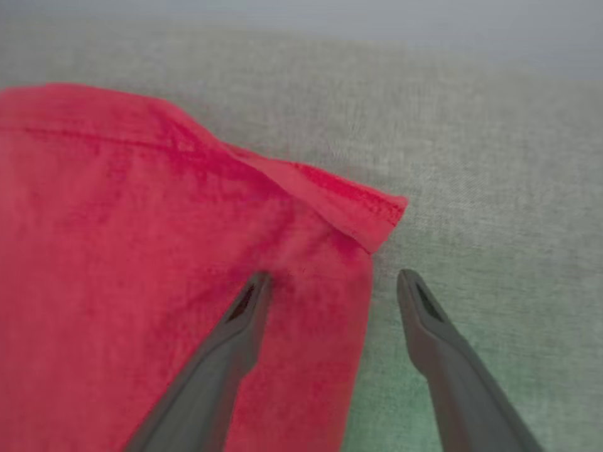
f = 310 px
The camera sees the point at column 412, row 262 at a depth of 0.136 m.
Comparing the point at column 370, row 432 with the point at column 461, row 211, the object at greater depth is the point at column 461, row 211.
Relative to the camera, the point at column 549, row 231 sits at a depth of 0.136 m.
In this image, the depth of the point at column 568, row 427 is roughly 0.118 m.
Seen from the camera, the point at column 155, row 253 lies at a depth of 0.119 m.
The camera sees the point at column 520, row 267 at a depth of 0.133 m.
